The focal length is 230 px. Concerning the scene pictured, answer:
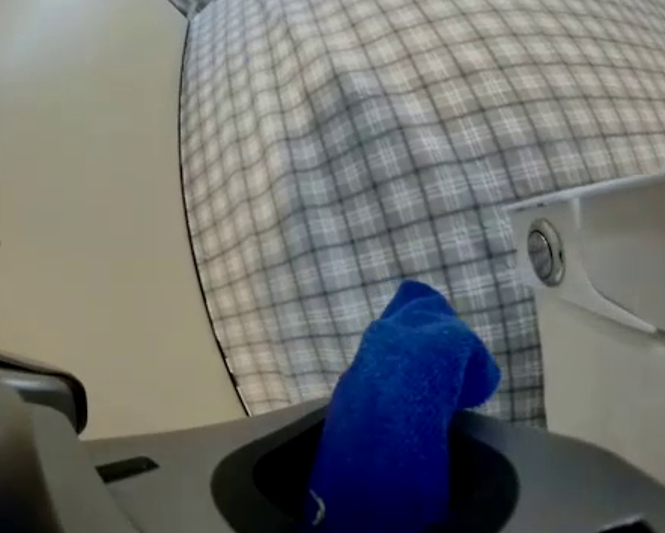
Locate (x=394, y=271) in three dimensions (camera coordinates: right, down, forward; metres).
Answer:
(0.103, 0.008, 0.367)

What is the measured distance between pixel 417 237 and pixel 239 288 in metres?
0.41

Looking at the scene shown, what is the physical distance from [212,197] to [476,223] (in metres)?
0.59

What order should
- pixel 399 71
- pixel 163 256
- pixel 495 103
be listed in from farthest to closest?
pixel 163 256
pixel 399 71
pixel 495 103

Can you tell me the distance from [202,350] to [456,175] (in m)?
0.70

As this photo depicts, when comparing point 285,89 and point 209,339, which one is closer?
point 285,89

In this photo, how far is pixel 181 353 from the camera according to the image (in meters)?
0.52

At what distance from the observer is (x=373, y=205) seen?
37.2 centimetres

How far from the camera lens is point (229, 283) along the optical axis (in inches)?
21.56

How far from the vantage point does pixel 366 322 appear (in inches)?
14.94

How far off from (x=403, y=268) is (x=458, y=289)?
0.307 feet

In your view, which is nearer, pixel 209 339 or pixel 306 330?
pixel 306 330

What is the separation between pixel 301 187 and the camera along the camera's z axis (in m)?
0.43

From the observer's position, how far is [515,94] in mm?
259

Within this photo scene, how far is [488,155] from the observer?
0.29 meters

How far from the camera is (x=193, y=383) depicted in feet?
1.68

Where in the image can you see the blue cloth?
(397, 410)

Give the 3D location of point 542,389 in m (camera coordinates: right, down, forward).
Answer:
(0.336, 0.200, 0.243)
